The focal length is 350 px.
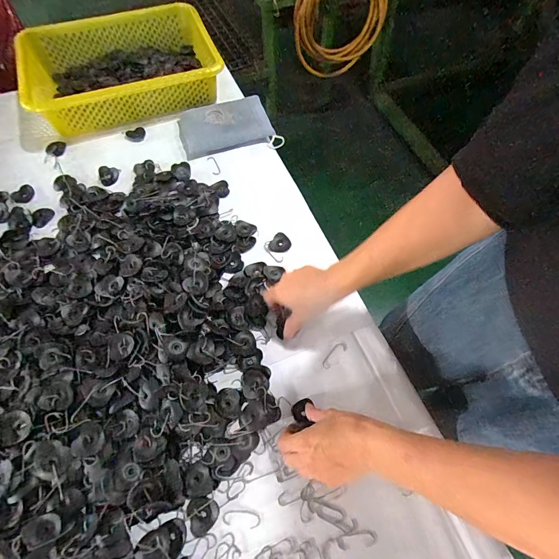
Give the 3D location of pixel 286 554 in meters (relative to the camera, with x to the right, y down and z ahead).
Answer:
(0.010, 0.302, 0.402)

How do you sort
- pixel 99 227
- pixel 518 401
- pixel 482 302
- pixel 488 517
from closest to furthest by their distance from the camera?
pixel 488 517
pixel 518 401
pixel 482 302
pixel 99 227

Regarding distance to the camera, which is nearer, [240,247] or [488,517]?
[488,517]

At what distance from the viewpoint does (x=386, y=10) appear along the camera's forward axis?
1.286m

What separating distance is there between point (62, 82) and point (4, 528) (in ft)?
2.453

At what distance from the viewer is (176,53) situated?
809 millimetres

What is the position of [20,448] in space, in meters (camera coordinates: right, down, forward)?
(-0.287, 0.188, 0.423)

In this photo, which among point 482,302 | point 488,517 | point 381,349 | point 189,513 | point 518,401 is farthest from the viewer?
point 381,349

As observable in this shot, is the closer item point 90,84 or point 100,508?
point 100,508

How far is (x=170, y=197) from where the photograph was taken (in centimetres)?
61.4

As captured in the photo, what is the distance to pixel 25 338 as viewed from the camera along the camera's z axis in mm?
490

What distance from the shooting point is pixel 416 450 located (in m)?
0.310

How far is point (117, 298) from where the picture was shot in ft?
1.680

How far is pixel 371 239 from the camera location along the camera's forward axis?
38.9 centimetres

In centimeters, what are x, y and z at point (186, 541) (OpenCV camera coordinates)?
(-10.1, 28.8, 41.0)

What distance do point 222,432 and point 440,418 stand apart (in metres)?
0.302

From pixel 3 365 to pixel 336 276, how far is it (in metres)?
0.429

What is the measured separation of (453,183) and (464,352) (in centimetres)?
21.4

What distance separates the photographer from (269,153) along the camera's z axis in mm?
683

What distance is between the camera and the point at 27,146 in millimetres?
688

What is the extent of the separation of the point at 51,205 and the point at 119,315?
0.266m

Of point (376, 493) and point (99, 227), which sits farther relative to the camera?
point (99, 227)

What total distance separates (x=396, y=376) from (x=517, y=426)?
15.8 cm
